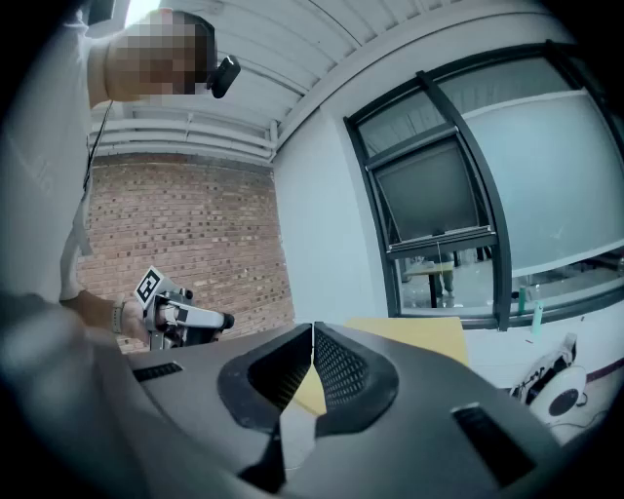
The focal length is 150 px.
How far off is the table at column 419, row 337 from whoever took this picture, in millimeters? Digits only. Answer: 510
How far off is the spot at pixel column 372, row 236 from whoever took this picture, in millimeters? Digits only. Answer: 1173
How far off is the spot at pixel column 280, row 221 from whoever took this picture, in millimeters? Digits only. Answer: 1858
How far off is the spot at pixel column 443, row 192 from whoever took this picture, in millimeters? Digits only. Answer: 978
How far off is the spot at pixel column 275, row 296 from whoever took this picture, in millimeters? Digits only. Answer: 1694
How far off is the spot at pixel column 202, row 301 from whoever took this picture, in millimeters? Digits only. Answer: 1169
